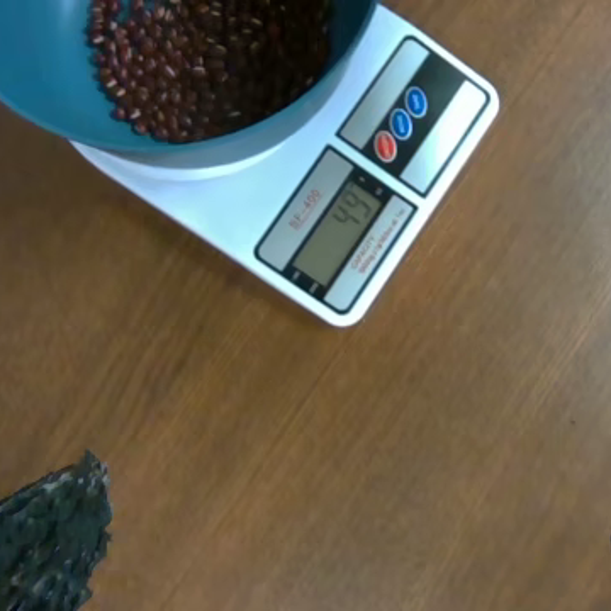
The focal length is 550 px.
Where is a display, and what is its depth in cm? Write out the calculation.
Position in the image: (350, 214)
Edge pixels: (309, 275), (366, 192)
Size in the image = √((366 - 309)² + (275 - 192)²) = 101 px
Physical size ≈ 5.1 cm
Depth = focal length × physical size / size in the image = 550 × 5.1 / 101 = 27.8 cm
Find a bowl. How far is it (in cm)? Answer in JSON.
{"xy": [16, 39], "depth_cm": 22.3}
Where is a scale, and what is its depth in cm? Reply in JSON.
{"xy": [316, 213], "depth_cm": 27.6}
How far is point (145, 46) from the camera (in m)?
0.256
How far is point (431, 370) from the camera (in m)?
0.291
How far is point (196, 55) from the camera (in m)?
0.256
